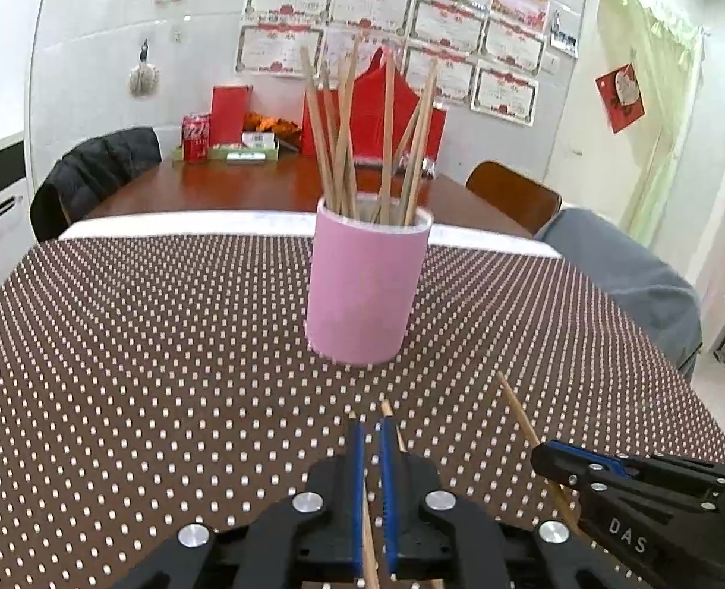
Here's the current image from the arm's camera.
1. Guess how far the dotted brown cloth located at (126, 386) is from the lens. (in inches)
8.3
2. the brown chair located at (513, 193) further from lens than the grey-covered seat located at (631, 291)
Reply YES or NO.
YES
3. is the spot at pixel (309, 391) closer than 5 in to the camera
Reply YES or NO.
NO
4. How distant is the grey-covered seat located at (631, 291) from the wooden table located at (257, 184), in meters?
0.723
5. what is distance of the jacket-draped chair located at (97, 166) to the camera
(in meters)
0.616
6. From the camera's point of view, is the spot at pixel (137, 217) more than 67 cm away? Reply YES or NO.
NO
